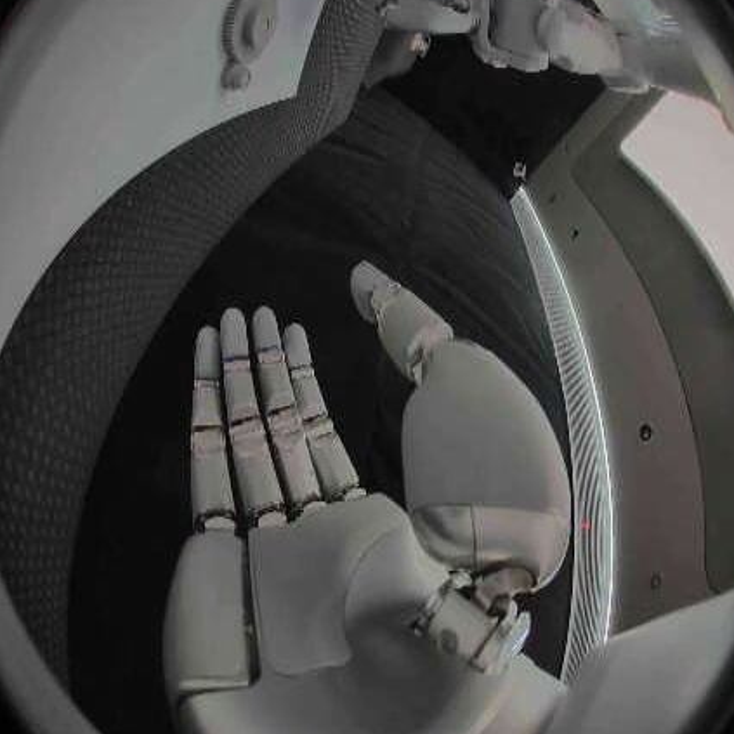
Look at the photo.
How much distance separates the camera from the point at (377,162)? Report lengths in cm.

117.8 cm

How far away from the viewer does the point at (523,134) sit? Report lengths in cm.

189.0 cm

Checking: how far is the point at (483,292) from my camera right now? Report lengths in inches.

44.0 in

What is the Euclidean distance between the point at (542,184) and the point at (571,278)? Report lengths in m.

1.211 m

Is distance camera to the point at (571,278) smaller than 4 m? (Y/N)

Y

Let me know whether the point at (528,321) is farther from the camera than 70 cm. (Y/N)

Y

